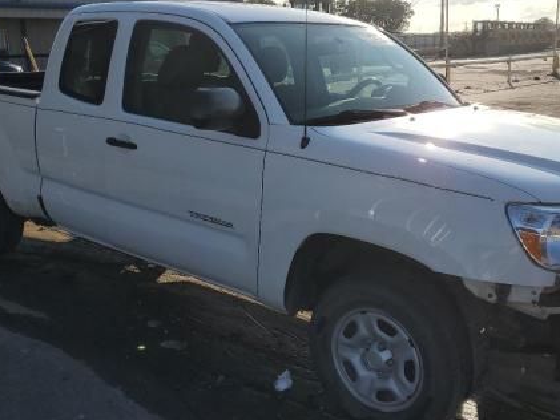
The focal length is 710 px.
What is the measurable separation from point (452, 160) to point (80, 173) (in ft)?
8.94

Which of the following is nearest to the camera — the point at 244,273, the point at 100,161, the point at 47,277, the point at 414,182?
the point at 414,182

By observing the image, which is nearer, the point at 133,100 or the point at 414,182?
the point at 414,182

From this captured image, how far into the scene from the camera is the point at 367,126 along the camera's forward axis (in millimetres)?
3542

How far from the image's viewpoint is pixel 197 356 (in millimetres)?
4382

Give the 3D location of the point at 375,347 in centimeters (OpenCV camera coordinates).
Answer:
(46, 67, 342)

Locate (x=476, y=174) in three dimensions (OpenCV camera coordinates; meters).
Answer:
(0.82, -0.15, 2.92)

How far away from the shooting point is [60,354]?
4431 millimetres

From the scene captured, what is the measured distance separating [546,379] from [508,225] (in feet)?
5.34

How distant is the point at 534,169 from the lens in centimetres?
299

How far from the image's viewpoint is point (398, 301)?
10.5ft

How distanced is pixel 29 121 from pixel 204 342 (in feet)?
6.80

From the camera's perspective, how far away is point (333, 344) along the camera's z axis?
11.6 ft

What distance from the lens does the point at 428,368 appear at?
317 cm

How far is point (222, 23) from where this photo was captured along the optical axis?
4.03 m

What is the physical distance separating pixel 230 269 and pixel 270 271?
0.31m

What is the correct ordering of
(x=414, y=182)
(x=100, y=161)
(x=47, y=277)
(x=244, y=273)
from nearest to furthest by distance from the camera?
1. (x=414, y=182)
2. (x=244, y=273)
3. (x=100, y=161)
4. (x=47, y=277)

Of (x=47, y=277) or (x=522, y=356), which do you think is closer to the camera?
(x=522, y=356)

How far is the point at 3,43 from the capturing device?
3476 cm

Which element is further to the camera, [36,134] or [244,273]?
[36,134]

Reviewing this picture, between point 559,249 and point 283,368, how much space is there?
6.43 ft

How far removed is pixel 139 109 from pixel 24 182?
1493 mm

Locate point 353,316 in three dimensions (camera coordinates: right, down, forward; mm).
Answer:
(357, 521, 3442)
